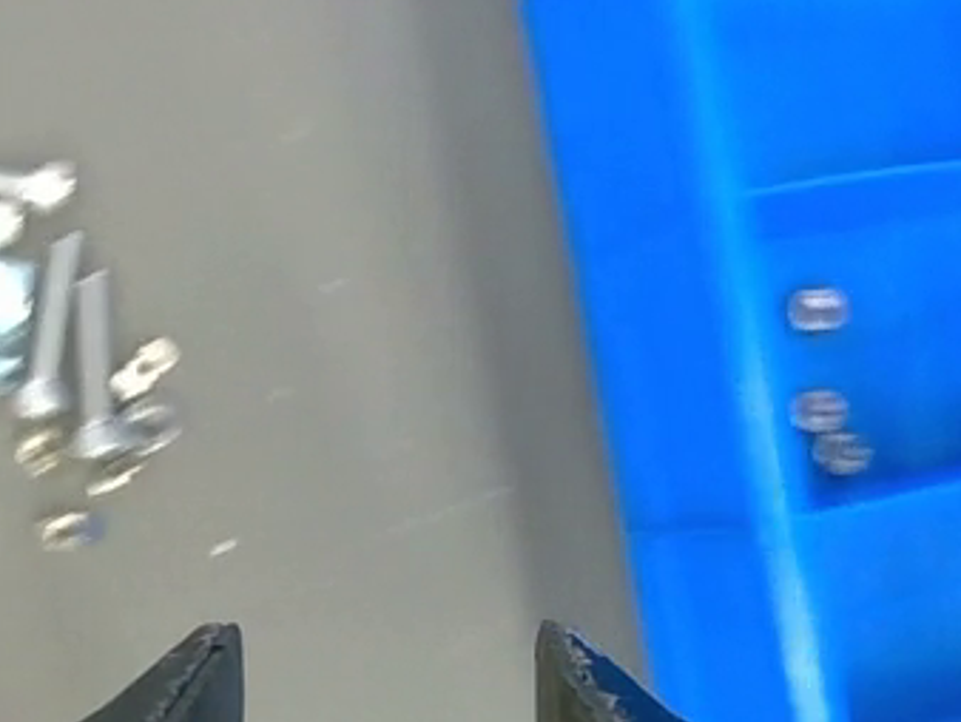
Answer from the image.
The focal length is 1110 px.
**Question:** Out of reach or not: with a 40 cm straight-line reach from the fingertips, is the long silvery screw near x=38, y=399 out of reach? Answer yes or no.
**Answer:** No

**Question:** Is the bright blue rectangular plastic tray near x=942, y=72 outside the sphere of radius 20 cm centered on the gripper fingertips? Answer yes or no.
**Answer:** Yes

